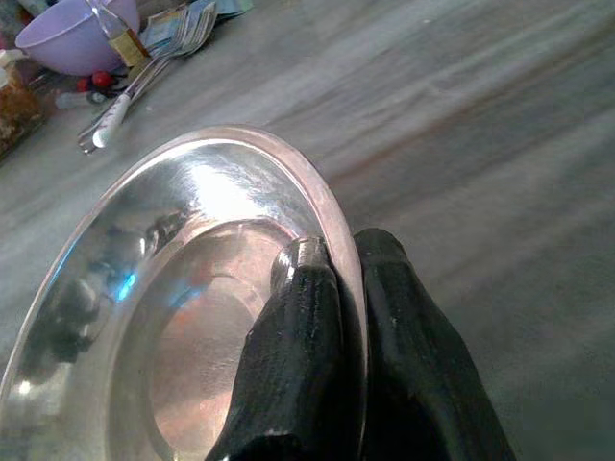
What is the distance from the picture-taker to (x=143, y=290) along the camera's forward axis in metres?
0.165

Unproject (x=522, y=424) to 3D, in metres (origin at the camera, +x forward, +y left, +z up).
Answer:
(0.087, -0.049, -0.045)

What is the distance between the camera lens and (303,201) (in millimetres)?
103

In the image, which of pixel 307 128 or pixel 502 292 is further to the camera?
pixel 307 128

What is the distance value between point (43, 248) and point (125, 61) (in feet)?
0.739

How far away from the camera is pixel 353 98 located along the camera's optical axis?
0.660ft

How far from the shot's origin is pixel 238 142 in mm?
123

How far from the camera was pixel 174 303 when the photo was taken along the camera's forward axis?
0.524 feet

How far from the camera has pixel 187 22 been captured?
1.206 feet

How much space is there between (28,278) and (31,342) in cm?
7.3

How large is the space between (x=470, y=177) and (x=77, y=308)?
6.39 inches

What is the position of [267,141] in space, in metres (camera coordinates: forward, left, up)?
(0.116, 0.012, 0.025)

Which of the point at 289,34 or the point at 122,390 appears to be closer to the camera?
the point at 122,390

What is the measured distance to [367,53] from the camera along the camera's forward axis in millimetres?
225

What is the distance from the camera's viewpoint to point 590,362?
0.090m

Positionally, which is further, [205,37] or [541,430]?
[205,37]

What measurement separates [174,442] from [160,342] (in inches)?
1.48

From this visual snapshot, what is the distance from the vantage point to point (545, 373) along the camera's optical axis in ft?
0.302

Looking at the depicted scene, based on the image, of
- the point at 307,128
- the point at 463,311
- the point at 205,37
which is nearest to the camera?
the point at 463,311

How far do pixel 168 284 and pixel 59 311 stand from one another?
0.044 m

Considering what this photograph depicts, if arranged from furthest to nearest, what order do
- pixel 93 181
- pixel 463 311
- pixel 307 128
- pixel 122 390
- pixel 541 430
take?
1. pixel 93 181
2. pixel 307 128
3. pixel 122 390
4. pixel 463 311
5. pixel 541 430

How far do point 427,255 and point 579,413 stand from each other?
0.055 metres

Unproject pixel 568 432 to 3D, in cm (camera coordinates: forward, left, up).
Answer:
(8.4, -5.6, -4.5)
